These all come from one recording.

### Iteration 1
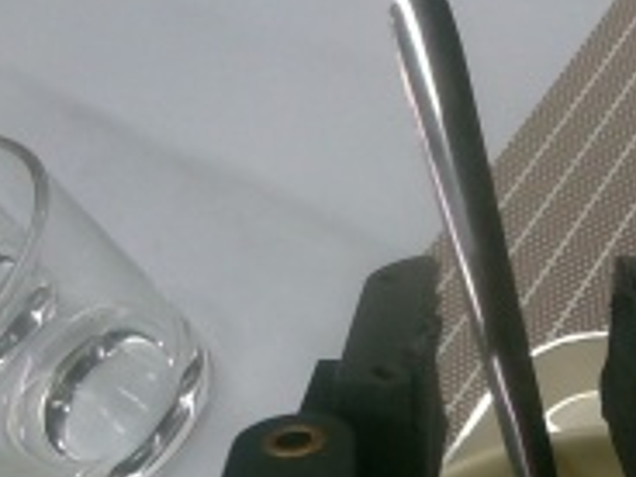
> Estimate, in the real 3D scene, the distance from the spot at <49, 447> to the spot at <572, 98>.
19.0 cm.
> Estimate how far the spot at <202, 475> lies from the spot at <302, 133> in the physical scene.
13.0 cm.
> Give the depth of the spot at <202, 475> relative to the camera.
22.2 cm.
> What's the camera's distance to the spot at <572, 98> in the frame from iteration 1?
24.8 cm.

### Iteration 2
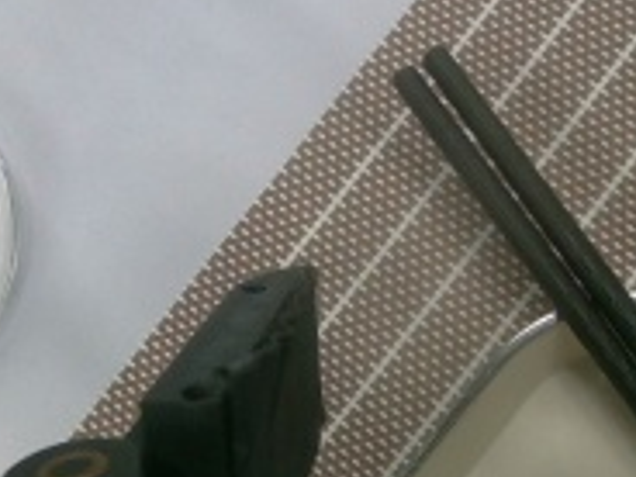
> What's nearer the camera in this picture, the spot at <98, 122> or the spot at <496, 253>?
The spot at <496, 253>.
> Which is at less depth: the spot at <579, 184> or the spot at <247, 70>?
The spot at <579, 184>.
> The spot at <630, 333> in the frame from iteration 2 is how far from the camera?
10.9 cm.

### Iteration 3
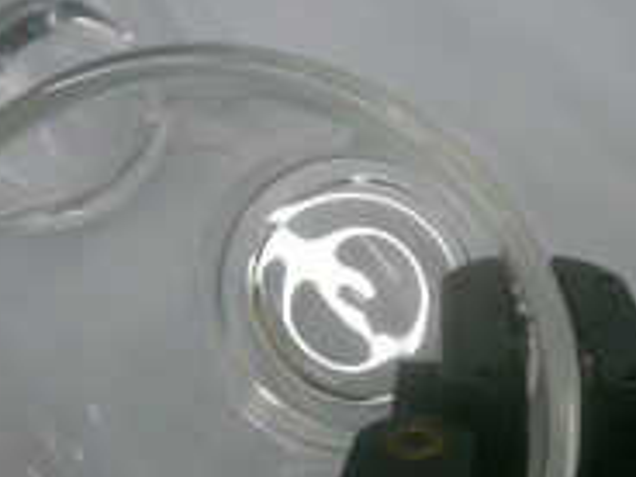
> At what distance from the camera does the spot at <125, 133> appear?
18.0 cm.
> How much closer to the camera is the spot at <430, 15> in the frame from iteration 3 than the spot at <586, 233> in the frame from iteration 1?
3.1 cm.
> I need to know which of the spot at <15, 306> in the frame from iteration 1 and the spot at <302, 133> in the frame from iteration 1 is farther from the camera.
The spot at <302, 133> in the frame from iteration 1.
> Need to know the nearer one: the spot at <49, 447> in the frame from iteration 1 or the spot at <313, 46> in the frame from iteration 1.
The spot at <49, 447> in the frame from iteration 1.
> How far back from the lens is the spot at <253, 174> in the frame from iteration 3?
17.6 cm.
